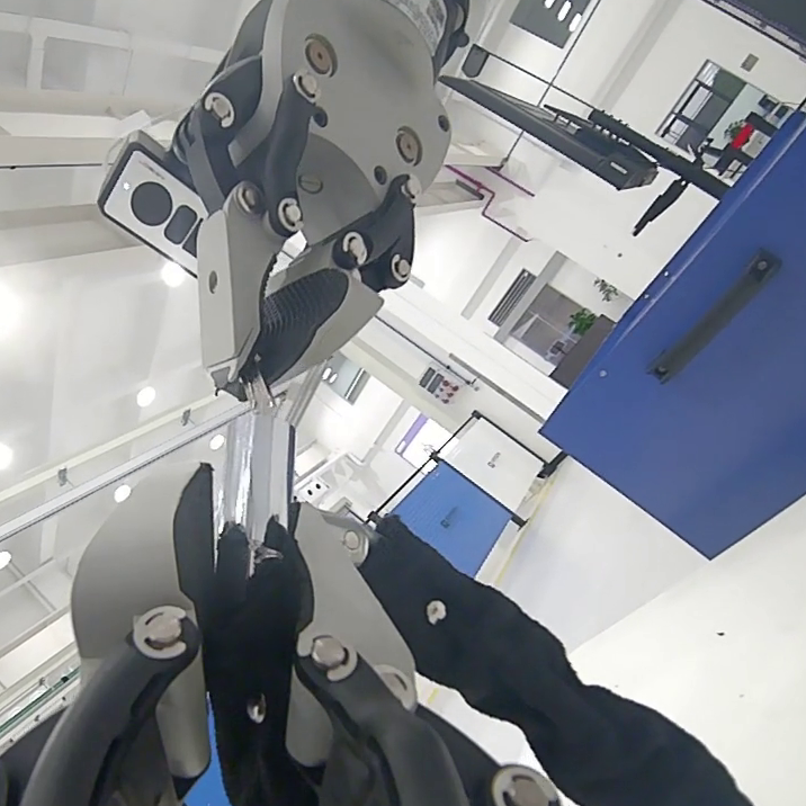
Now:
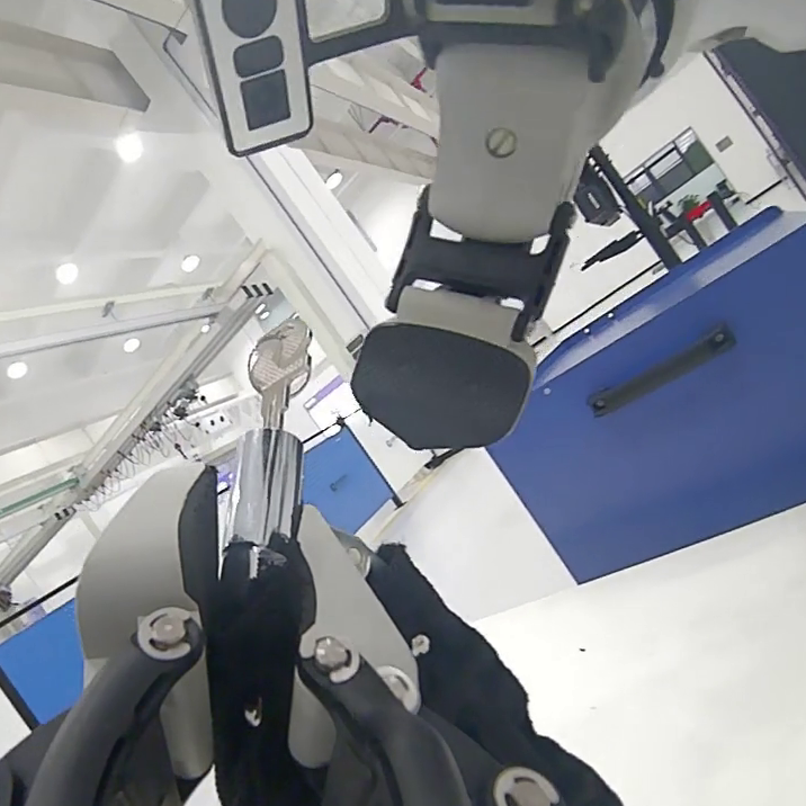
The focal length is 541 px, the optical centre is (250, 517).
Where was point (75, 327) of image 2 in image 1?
[163, 440]
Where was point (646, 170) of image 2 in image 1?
[678, 115]
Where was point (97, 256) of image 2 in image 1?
[168, 374]
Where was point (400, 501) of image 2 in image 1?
[521, 520]
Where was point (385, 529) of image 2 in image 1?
[514, 552]
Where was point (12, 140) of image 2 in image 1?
[75, 301]
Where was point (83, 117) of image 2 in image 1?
[128, 263]
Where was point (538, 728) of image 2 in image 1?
[687, 732]
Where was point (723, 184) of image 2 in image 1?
[764, 100]
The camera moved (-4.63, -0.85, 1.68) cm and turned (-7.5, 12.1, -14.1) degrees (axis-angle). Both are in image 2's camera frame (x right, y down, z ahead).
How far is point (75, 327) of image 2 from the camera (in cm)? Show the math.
Same point in image 1: (163, 440)
Lens distortion: small
Corrected for the turn = (163, 440) rotated by (7.5, -12.1, 14.1) degrees = (69, 324)
Parallax in x = 69 - 75 = -6 px, too small to triangulate
Depth by eye: about 533.1 cm
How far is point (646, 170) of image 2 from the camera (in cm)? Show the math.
Same point in image 1: (678, 115)
Lens distortion: too large to triangulate
Depth by eye: about 490.4 cm
